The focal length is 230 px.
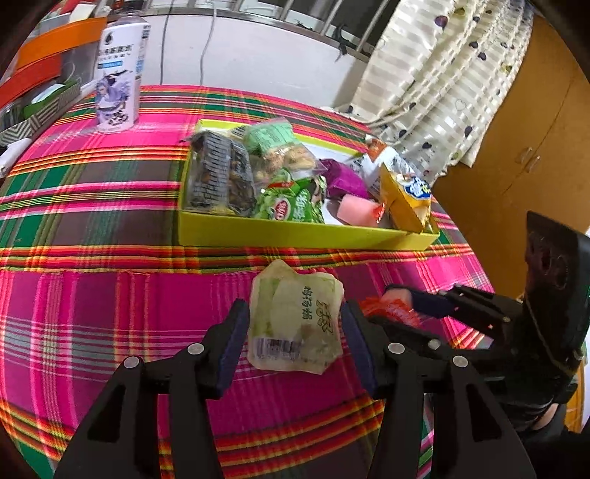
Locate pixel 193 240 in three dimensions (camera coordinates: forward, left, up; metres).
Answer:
(0.148, 0.070, 0.005)

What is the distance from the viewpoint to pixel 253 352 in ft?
0.389

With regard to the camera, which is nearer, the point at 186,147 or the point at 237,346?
the point at 237,346

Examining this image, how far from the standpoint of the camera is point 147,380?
0.059 m

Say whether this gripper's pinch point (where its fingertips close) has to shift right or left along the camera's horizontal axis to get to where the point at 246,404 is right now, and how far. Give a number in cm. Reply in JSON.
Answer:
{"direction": "left", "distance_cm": 2.6}

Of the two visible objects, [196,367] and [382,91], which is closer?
[196,367]

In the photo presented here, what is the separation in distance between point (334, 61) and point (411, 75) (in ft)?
0.842

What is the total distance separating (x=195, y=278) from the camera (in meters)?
0.140

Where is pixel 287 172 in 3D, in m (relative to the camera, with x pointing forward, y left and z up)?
(0.170, 0.005, 0.058)

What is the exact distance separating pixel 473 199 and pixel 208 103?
1.090 metres

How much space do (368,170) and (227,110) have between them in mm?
258

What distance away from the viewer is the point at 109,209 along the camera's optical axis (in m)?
0.141

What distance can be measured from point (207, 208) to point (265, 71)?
0.661 metres

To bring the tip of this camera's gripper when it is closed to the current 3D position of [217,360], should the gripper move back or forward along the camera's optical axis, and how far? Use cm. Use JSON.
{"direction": "back", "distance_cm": 5.8}

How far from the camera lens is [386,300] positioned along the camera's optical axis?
0.437 ft

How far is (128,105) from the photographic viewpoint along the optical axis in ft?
0.600

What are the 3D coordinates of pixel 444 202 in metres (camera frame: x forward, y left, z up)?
(0.923, -0.747, 0.224)

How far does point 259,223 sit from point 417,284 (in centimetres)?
18.1

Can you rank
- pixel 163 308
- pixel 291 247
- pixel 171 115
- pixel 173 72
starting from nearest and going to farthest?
1. pixel 163 308
2. pixel 291 247
3. pixel 171 115
4. pixel 173 72

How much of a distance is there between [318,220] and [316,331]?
0.320 feet

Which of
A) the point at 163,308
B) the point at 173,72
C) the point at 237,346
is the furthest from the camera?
the point at 173,72

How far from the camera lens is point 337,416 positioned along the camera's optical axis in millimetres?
113

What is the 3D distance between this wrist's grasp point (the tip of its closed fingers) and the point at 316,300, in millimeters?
16

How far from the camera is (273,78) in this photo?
1.875 ft

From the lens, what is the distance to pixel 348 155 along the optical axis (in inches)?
11.53

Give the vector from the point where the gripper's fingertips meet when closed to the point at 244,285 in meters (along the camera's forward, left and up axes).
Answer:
(0.019, 0.033, 0.009)

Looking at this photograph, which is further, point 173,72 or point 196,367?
point 173,72
